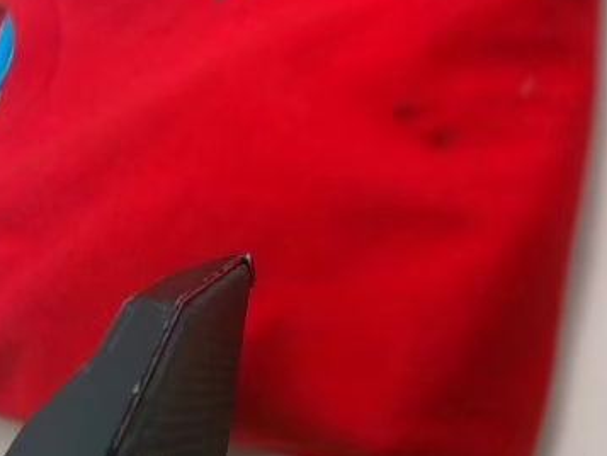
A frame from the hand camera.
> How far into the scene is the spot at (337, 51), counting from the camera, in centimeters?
13.7 cm
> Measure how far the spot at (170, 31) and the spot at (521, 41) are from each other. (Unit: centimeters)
10.0 cm
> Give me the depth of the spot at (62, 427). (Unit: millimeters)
64 mm
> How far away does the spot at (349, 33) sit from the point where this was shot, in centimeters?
14.0 cm
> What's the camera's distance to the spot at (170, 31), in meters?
0.185 m
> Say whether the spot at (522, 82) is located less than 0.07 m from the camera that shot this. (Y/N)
N
